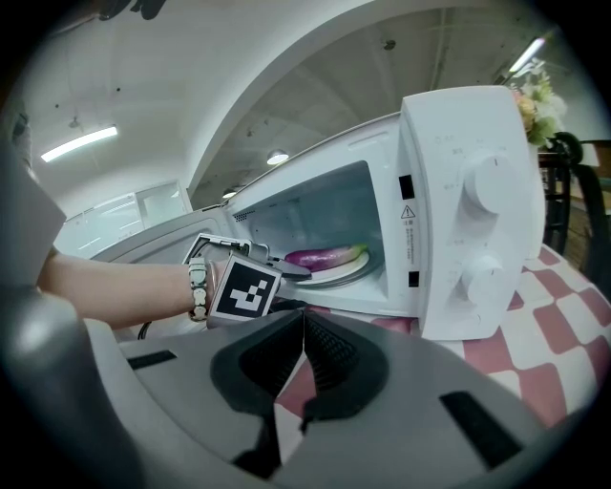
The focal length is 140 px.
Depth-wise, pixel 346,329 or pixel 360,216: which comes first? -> Should be pixel 346,329.
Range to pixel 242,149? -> It's about 335.2 centimeters away.
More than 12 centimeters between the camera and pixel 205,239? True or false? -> true
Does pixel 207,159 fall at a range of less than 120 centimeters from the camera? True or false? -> false
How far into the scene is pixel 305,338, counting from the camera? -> Approximately 10.0 centimeters.
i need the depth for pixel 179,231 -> It's 21.9 centimeters away.
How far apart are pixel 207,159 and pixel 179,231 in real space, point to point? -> Looks like 247.6 centimeters.
